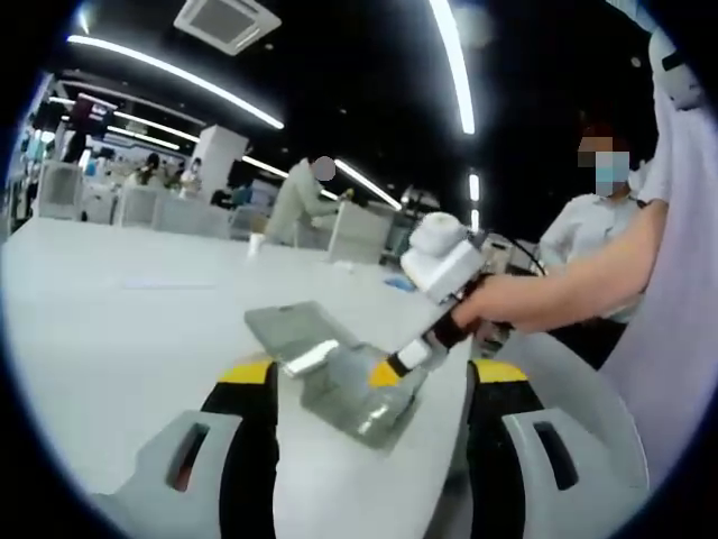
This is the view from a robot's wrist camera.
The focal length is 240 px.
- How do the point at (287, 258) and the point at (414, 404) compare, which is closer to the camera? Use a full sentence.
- From the camera's viewpoint, the closer of the point at (287, 258) and the point at (414, 404) is the point at (414, 404).
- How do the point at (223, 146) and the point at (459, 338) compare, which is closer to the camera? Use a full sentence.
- From the camera's viewpoint, the closer of the point at (223, 146) and the point at (459, 338) is the point at (459, 338).
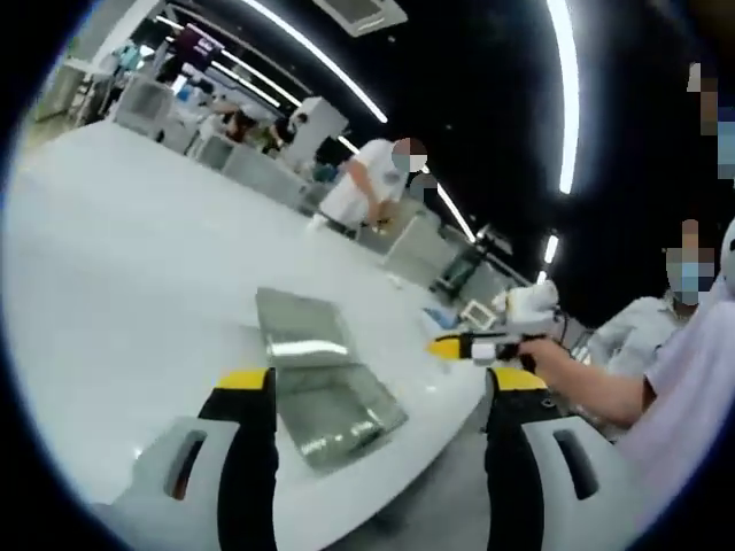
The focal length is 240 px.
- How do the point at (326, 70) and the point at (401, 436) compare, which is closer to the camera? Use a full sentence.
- From the camera's viewpoint, the closer of the point at (326, 70) and the point at (401, 436) is the point at (401, 436).
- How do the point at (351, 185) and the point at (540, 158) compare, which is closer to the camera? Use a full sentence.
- From the camera's viewpoint, the closer of the point at (351, 185) and the point at (540, 158) is the point at (351, 185).
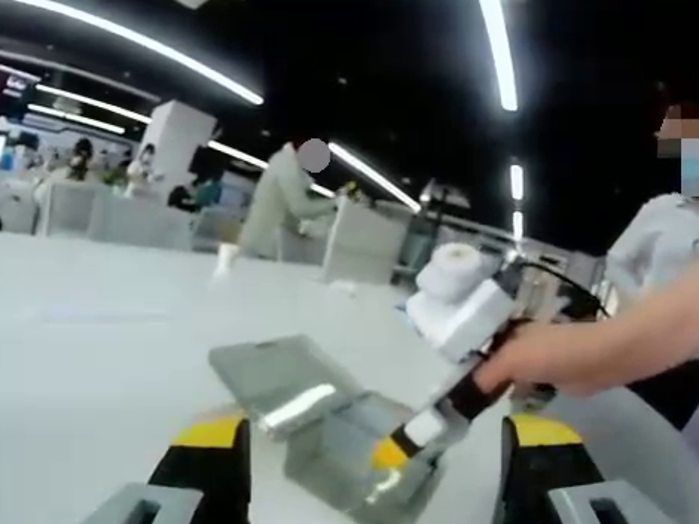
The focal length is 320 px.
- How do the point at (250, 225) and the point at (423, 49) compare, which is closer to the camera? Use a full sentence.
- From the camera's viewpoint, the closer of the point at (250, 225) and the point at (423, 49) is the point at (250, 225).
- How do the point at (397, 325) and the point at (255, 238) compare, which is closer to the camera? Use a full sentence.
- From the camera's viewpoint, the closer of the point at (397, 325) and the point at (255, 238) is the point at (397, 325).
